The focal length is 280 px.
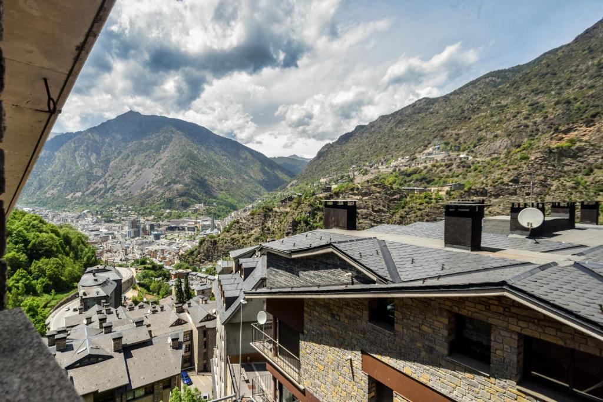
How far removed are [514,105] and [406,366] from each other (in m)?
92.6

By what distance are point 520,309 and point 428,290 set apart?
1152mm

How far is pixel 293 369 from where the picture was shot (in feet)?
26.6

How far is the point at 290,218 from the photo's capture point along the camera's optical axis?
214 feet

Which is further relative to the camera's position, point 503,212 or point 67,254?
point 67,254

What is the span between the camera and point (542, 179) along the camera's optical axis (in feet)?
144

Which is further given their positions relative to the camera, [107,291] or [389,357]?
[107,291]

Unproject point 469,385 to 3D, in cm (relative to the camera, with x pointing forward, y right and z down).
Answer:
(427, 255, 279)

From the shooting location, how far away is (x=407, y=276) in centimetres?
524

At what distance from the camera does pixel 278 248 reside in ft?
26.8

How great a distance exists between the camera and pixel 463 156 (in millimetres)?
72375

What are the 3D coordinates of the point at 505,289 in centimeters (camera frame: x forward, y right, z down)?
(354, 256, 111)

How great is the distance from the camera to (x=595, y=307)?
10.4ft

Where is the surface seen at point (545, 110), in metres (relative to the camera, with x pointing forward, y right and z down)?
(62.56, 54.15, -20.12)

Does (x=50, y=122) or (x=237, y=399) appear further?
(x=237, y=399)

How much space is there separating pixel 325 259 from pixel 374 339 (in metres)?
2.14

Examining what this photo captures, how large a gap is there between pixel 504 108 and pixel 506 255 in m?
92.3

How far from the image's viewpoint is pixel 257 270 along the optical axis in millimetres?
15117

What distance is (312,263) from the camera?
7.54 metres

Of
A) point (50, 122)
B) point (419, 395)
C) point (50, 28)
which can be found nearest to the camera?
point (50, 28)

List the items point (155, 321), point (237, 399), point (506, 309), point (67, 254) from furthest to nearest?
point (67, 254) → point (155, 321) → point (237, 399) → point (506, 309)

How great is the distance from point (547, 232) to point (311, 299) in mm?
9587

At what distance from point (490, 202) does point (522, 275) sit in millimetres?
51310
